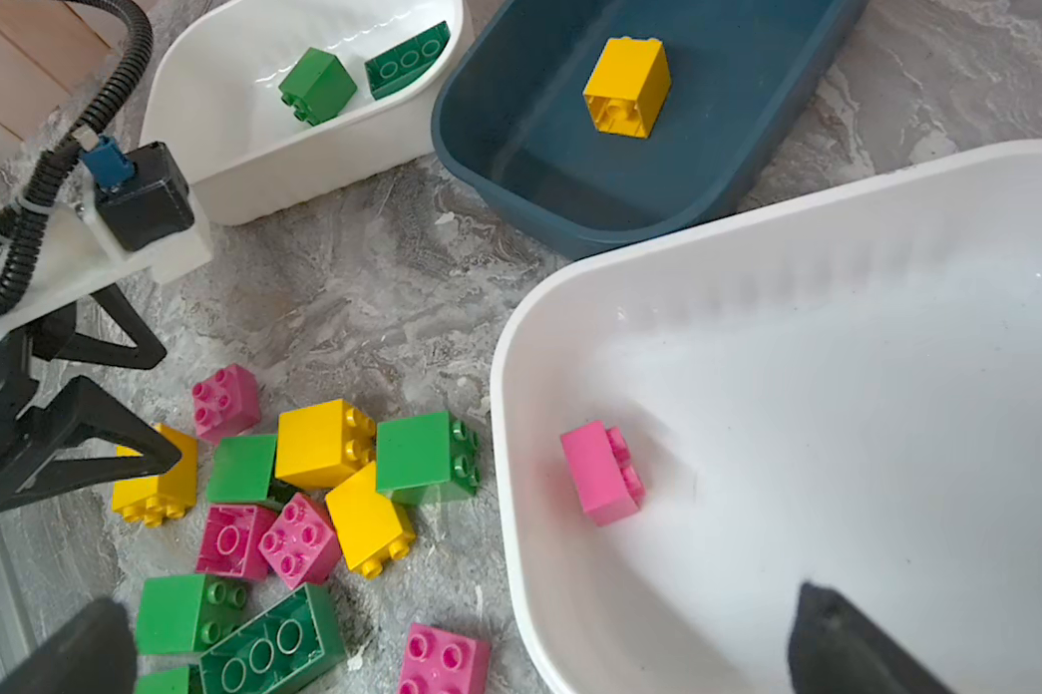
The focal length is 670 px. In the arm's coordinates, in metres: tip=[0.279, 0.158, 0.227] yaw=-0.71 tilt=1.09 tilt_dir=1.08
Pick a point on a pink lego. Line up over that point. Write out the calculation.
Pink lego: at (441, 684)
Spot straight below the gripper: (653, 683)
Offset right in the image ≈ -0.084 m
Offset up in the image ≈ 0.001 m
Image right, in the arm's axes = (cos(yaw), sin(yaw)) = (cos(-0.71), sin(-0.71)) = (0.758, -0.652)
Image up, in the arm's axes = (-sin(yaw), cos(yaw)) = (0.652, 0.758)
Move = offset right × image right + offset up × image up = -0.084 × (0.758, -0.652) + 0.001 × (0.652, 0.758) = (-0.063, 0.056) m
Target = tip + move = (0.279, 0.158) + (-0.063, 0.056) = (0.216, 0.214) m
Distance to move = √((-0.063)² + 0.056²) = 0.084 m
Lined up already (within 0.02 m)? 0.084 ≥ 0.02, so no
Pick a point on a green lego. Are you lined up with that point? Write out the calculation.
Green lego: at (428, 448)
Spot straight below the gripper: (653, 683)
Offset right in the image ≈ -0.085 m
Offset up in the image ≈ 0.089 m
Image right, in the arm's axes = (cos(yaw), sin(yaw)) = (cos(-0.71), sin(-0.71)) = (0.758, -0.652)
Image up, in the arm's axes = (-sin(yaw), cos(yaw)) = (0.652, 0.758)
Move = offset right × image right + offset up × image up = -0.085 × (0.758, -0.652) + 0.089 × (0.652, 0.758) = (-0.006, 0.123) m
Target = tip + move = (0.279, 0.158) + (-0.006, 0.123) = (0.273, 0.281) m
Distance to move = √((-0.006)² + 0.123²) = 0.123 m
Lined up (within 0.02 m)? 0.123 ≥ 0.02, so no
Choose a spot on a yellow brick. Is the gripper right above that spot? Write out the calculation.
Yellow brick: at (627, 91)
Spot straight below the gripper: (653, 683)
Offset right in the image ≈ 0.033 m, ignoring height (the point only appears left of the landing spot because of the viewpoint)
Offset up in the image ≈ 0.254 m
Image right, in the arm's axes = (cos(yaw), sin(yaw)) = (cos(-0.71), sin(-0.71)) = (0.758, -0.652)
Image up, in the arm's axes = (-sin(yaw), cos(yaw)) = (0.652, 0.758)
Move = offset right × image right + offset up × image up = 0.033 × (0.758, -0.652) + 0.254 × (0.652, 0.758) = (0.191, 0.171) m
Target = tip + move = (0.279, 0.158) + (0.191, 0.171) = (0.470, 0.329) m
Distance to move = √(0.191² + 0.171²) = 0.256 m
Lined up (within 0.02 m)? 0.256 ≥ 0.02, so no
